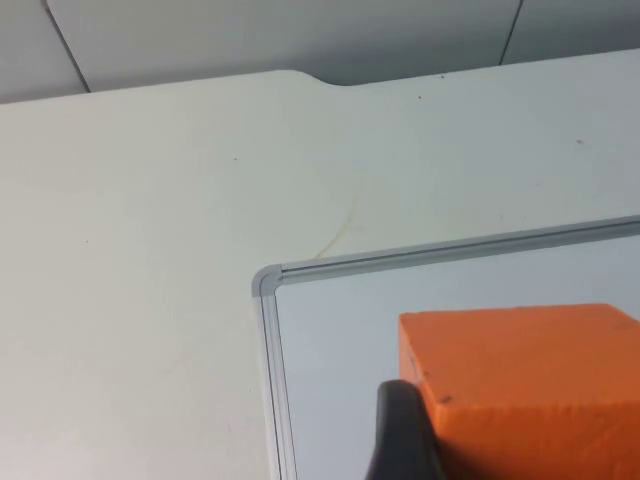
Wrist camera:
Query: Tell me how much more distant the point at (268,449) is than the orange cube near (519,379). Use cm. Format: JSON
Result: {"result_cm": 31.5}
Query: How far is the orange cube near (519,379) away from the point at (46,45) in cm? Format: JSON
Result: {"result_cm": 54.6}
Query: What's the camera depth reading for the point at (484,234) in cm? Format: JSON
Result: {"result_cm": 49.9}
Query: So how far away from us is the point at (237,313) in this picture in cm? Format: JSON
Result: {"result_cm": 47.0}
